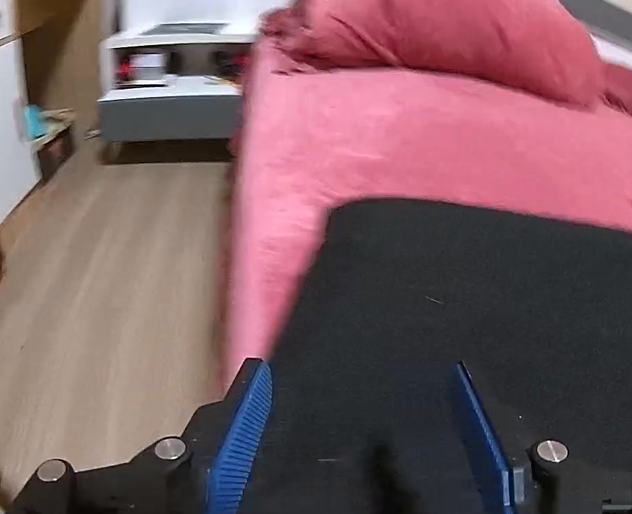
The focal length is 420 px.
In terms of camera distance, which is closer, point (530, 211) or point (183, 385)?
point (530, 211)

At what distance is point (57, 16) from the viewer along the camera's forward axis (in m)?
1.357

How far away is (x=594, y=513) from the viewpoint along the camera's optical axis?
5.0cm

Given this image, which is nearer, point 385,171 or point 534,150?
point 385,171

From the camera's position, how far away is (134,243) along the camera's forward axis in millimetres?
1094

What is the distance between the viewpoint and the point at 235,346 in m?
0.315

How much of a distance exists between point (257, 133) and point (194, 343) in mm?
486

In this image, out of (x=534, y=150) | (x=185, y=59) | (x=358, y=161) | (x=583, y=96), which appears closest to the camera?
(x=358, y=161)

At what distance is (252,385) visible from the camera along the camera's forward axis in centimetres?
10.2

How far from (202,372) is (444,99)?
2.345 ft

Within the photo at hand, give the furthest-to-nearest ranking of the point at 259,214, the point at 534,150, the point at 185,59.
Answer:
the point at 185,59 > the point at 534,150 > the point at 259,214

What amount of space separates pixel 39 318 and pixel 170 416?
0.449m

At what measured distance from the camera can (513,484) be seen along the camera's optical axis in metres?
0.064

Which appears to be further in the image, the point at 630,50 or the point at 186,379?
the point at 630,50

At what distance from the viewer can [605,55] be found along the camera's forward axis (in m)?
1.542

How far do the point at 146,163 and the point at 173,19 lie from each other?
58.1cm

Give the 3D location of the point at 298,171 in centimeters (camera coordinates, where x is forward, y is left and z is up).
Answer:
(47.2, 2.1, 9.8)

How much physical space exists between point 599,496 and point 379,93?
748mm

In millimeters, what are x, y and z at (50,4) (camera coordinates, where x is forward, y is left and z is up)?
(1226, 1134, 1016)

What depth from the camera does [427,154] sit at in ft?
1.719

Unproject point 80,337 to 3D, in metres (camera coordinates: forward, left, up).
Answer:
(0.829, 0.540, -0.181)

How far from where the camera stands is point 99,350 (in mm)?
810

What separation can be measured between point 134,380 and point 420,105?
0.759 metres
